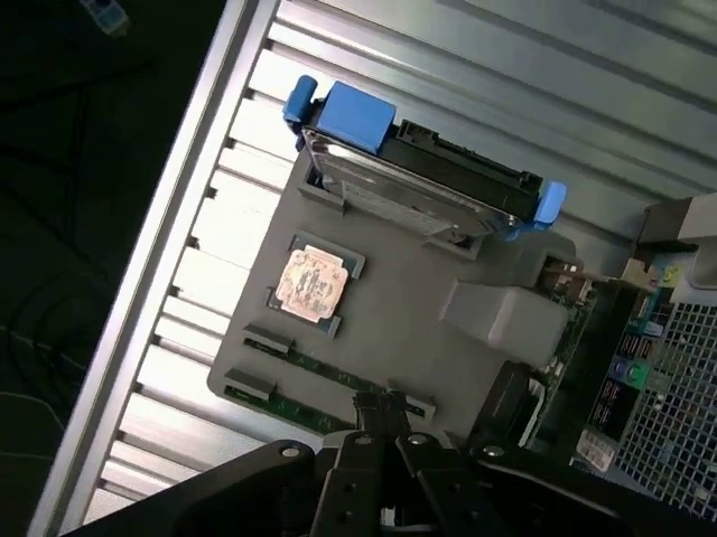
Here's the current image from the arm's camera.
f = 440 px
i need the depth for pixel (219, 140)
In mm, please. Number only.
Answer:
330
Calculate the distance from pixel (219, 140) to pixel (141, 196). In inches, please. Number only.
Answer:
35.5
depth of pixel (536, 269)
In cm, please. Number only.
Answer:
28.8
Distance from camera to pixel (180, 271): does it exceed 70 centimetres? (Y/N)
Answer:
N
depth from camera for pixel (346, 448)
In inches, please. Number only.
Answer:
4.1
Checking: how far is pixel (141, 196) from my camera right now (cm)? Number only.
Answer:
111.1
